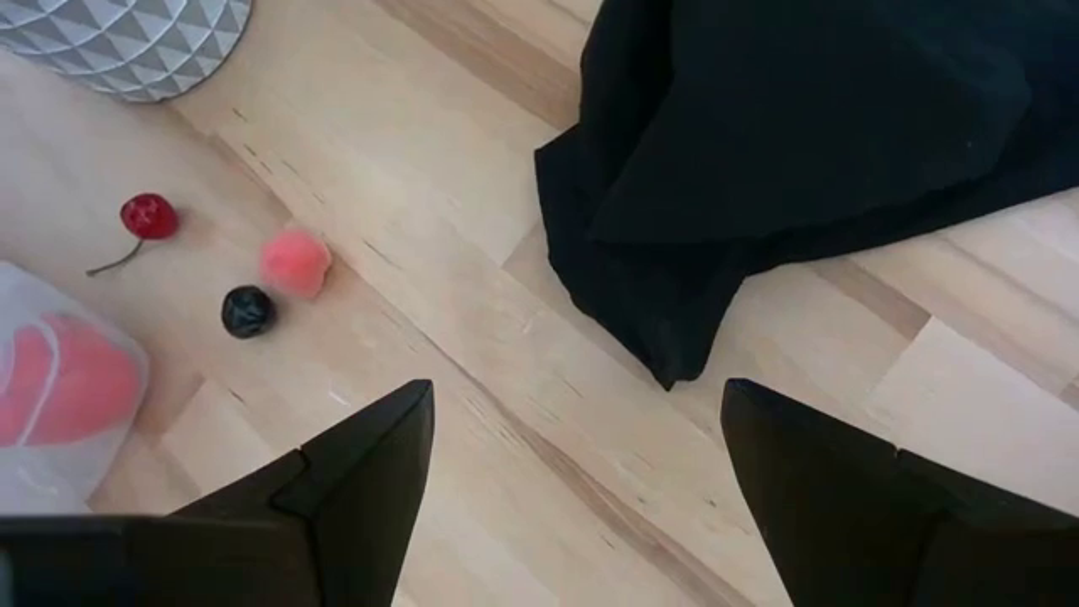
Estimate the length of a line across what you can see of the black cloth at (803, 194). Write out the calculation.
True size ≈ 19.6 cm
Edges: (540, 194), (1049, 194)
Size in the image = 1049 - 540 = 509 px
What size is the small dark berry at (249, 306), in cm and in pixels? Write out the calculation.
True size ≈ 2.5 cm
Edges: (249, 285), (249, 338)
Size in the image = 338 - 285 = 53 px
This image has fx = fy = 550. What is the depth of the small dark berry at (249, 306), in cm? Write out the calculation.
Distance = focal length × true size / size in the image = 550 × 2.5 / 53 = 25.9 cm
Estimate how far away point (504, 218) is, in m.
0.256
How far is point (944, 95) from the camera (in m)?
0.167
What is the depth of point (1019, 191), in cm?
20.6
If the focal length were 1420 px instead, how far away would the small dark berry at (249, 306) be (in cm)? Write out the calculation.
Distance = focal length × true size / size in the image = 1420 × 2.5 / 53 = 67.0 cm
